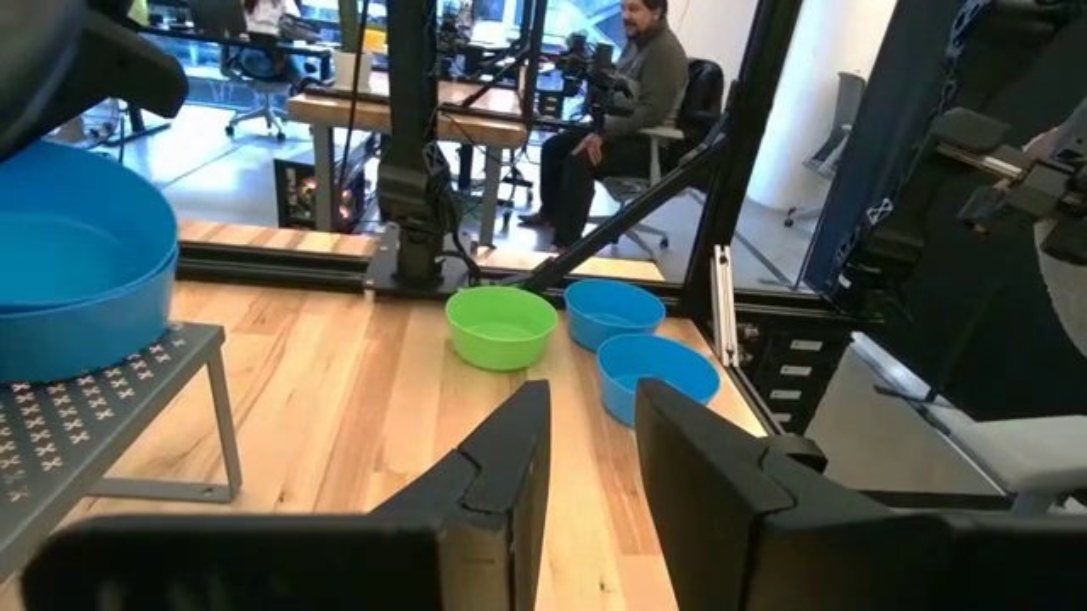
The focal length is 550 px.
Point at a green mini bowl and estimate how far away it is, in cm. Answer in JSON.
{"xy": [503, 321], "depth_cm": 63.1}
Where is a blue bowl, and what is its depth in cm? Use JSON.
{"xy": [613, 308], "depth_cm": 67.7}
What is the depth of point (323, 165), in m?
1.830
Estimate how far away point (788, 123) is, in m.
3.527
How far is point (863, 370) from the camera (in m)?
2.286
